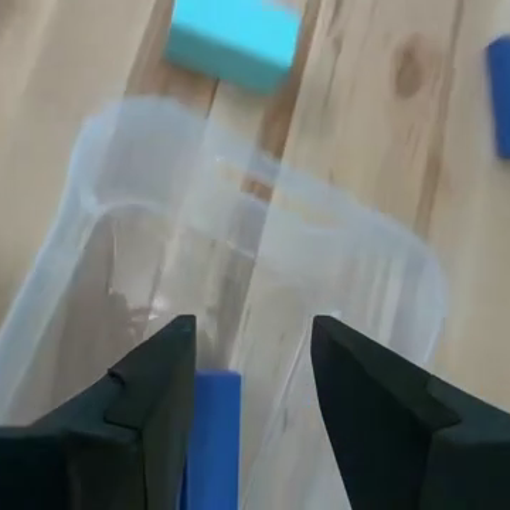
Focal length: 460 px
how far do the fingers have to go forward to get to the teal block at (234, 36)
approx. 0.144 meters
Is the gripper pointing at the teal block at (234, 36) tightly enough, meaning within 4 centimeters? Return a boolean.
false
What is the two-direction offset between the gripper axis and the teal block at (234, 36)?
left by 0.004 meters and up by 0.081 meters
